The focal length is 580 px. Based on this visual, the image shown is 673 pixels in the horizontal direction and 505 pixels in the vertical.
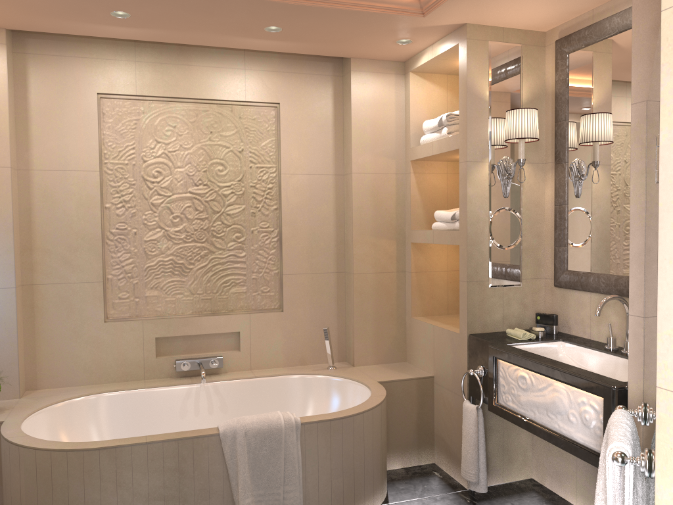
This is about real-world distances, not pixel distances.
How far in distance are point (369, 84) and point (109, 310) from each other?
2.11 m

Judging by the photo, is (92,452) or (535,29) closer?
(92,452)

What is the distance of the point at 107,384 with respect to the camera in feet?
11.1

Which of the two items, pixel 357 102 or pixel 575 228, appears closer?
pixel 575 228

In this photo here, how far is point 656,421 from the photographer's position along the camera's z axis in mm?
1005

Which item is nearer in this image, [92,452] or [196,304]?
[92,452]

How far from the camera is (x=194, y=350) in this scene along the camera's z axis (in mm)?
3610

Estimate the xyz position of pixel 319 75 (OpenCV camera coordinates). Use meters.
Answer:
(-0.11, -1.14, 3.75)

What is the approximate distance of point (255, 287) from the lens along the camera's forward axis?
3.70 meters

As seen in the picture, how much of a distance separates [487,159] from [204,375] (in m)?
1.99

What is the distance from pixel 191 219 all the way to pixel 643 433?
2723mm

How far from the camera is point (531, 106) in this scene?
3.20m

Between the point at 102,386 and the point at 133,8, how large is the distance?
2054 mm

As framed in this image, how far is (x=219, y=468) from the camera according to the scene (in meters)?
2.59

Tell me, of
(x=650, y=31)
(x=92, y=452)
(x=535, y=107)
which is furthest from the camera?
(x=535, y=107)

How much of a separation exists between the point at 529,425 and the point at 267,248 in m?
1.90

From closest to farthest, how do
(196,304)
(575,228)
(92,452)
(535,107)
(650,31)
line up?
(650,31) < (92,452) < (575,228) < (535,107) < (196,304)

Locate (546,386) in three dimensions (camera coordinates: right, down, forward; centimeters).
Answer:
(90, 57, 249)

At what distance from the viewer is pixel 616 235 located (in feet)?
9.01

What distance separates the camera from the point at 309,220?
3769mm

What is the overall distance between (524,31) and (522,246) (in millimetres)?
1169

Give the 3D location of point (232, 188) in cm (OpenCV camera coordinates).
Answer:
(-65, -40, 363)

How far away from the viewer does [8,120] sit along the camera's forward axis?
10.1ft
